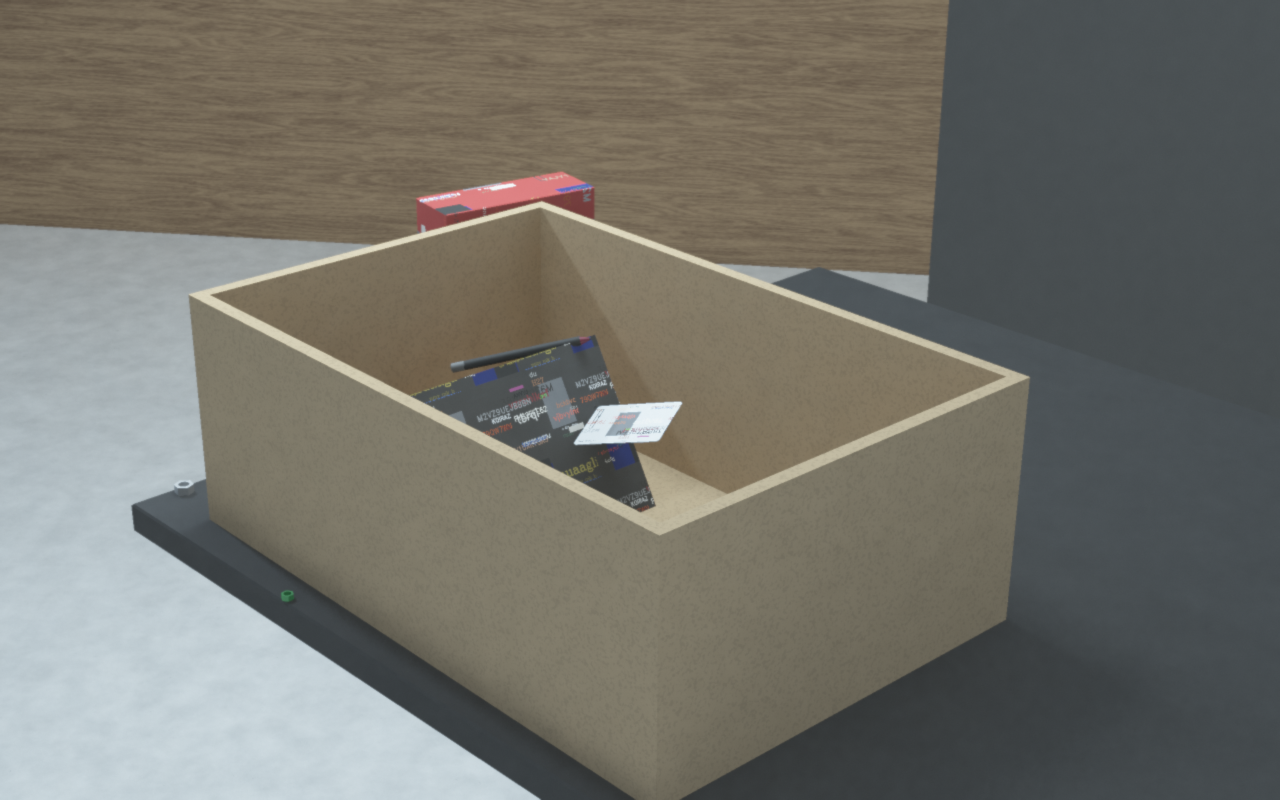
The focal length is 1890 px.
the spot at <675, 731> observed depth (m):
1.3
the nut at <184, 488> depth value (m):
1.8
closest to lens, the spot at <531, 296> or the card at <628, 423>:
card at <628, 423>
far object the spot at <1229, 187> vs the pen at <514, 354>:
spot at <1229, 187>
